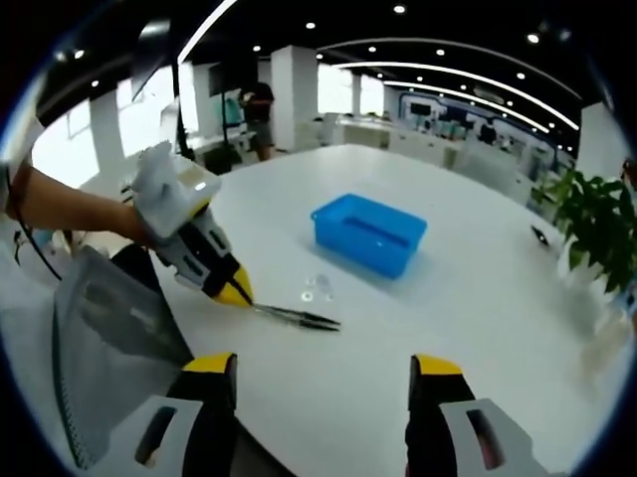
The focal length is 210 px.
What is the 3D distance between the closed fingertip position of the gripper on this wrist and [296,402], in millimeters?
101

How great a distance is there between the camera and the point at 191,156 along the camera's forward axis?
26.85 inches

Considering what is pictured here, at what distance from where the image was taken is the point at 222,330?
230 mm

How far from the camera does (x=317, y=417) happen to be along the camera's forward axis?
0.157 metres

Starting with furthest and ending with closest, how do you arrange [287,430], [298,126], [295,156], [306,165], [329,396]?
[298,126], [295,156], [306,165], [329,396], [287,430]

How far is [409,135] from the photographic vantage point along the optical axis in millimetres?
2031

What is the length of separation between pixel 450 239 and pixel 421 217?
0.095 m

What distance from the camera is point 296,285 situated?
29.2 cm

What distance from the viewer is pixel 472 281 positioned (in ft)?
0.959

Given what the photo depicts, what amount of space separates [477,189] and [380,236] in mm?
664

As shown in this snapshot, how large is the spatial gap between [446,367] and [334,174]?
666 mm

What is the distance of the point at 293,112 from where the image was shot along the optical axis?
9.904 feet

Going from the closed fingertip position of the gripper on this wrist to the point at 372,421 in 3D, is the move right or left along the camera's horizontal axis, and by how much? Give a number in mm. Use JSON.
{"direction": "right", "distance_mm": 46}

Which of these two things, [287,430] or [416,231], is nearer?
[287,430]

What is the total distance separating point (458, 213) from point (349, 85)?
509.6cm

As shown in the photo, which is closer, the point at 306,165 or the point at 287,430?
the point at 287,430

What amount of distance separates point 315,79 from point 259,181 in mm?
3924

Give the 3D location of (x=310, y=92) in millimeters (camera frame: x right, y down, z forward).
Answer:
(-212, -3023, 3103)

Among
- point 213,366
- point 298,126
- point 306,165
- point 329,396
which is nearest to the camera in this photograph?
point 213,366

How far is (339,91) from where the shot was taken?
372.0 centimetres

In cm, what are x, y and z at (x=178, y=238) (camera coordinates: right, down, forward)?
(-14.2, -1.5, 17.6)

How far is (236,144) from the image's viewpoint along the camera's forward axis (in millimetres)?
1875

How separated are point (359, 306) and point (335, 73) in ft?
17.008

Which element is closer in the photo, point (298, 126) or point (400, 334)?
point (400, 334)

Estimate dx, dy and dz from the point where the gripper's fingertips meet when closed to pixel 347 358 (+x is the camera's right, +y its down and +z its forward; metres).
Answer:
(0.025, 0.053, 0.084)

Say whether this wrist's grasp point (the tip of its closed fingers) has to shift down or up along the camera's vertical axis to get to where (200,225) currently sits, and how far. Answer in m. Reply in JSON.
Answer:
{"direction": "up", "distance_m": 0.093}

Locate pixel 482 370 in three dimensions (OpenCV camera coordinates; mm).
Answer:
(201, 146, 175)
